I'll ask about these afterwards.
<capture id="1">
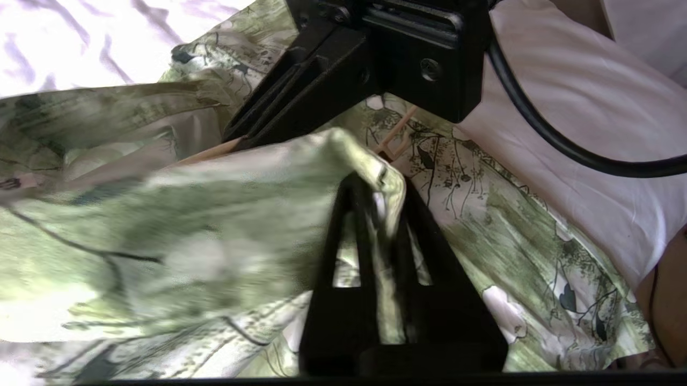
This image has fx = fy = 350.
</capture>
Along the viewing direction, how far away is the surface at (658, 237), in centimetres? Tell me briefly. Roughly 33.3 cm.
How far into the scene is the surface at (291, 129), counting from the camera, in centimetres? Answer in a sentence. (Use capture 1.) The surface at (291, 129) sits about 13.9 cm away.
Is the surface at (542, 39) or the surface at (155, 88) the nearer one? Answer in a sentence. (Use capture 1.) The surface at (155, 88) is closer.
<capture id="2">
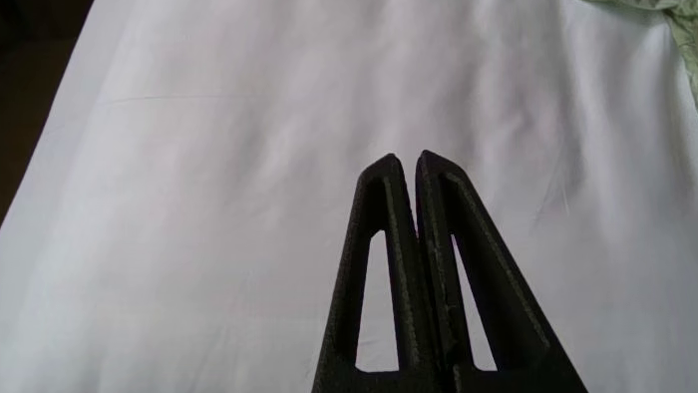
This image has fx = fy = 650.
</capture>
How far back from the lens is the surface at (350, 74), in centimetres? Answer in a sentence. That's 41.4 cm.
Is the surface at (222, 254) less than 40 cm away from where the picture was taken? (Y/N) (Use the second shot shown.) Y
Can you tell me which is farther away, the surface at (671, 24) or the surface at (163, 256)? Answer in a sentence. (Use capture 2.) It would be the surface at (671, 24).
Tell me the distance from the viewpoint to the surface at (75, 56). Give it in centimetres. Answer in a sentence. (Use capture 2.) It's about 41.2 cm away.
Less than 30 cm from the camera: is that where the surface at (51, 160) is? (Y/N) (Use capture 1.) Y
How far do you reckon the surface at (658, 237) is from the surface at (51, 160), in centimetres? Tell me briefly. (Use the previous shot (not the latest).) 49.7 cm
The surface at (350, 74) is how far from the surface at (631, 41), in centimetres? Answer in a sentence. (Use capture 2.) I'd say 19.3 cm.
